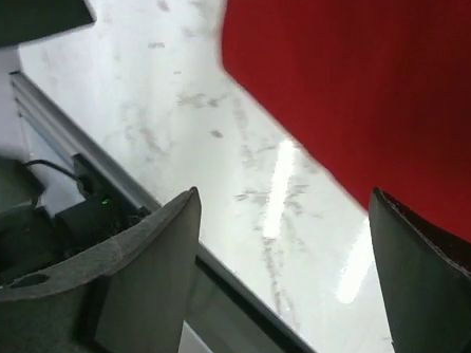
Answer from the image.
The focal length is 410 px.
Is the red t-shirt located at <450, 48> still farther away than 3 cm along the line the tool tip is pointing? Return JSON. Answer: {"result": true}
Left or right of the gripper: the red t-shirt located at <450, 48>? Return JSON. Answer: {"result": "right"}
